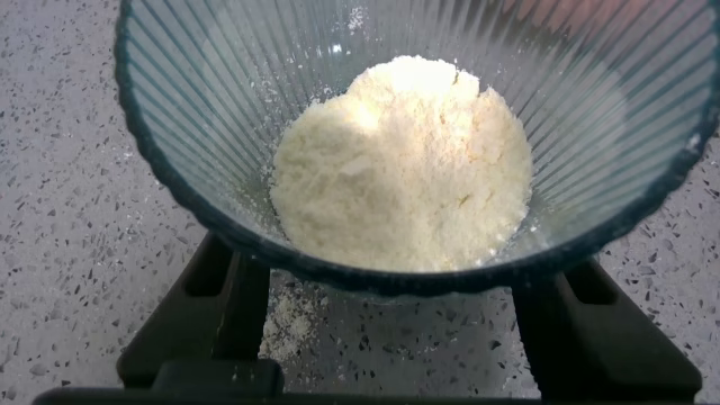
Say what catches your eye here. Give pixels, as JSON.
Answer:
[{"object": "cup", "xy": [203, 124]}]

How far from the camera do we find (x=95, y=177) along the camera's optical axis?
6.66 inches

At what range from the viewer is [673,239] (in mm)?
141

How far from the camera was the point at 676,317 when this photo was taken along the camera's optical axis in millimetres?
131

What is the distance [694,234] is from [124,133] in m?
0.253

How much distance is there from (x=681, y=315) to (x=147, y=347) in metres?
0.171

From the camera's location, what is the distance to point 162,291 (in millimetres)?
147

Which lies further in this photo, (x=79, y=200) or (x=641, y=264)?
(x=79, y=200)

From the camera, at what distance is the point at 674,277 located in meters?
0.136

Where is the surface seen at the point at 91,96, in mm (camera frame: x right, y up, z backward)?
(-136, 54, -187)

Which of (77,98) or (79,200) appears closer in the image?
(79,200)

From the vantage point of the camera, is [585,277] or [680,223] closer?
[585,277]

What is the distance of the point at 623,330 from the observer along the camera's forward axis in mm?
71

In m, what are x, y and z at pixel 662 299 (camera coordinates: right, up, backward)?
(0.115, -0.037, -0.134)

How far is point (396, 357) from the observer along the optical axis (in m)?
0.133

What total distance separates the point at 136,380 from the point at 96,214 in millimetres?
129

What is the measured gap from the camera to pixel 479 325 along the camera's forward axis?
13.5 cm
